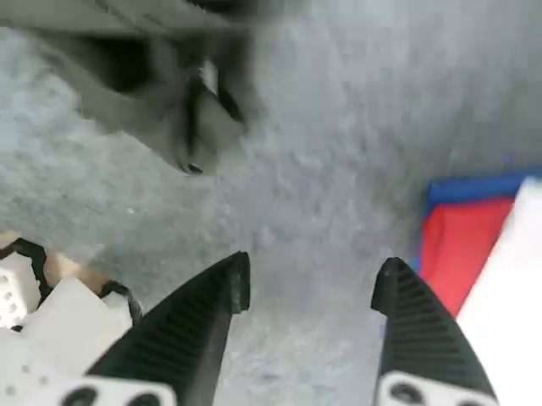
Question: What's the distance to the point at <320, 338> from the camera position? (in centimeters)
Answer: It's 24.5 cm away.

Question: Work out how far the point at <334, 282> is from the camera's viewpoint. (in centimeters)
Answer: It's 22.7 cm away.

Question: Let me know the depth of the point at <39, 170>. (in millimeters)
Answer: 192 mm from the camera.

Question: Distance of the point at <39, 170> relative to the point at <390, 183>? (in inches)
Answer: approx 7.1 in

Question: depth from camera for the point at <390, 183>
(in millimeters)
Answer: It's roughly 203 mm from the lens.

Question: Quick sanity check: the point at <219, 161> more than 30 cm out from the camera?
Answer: no

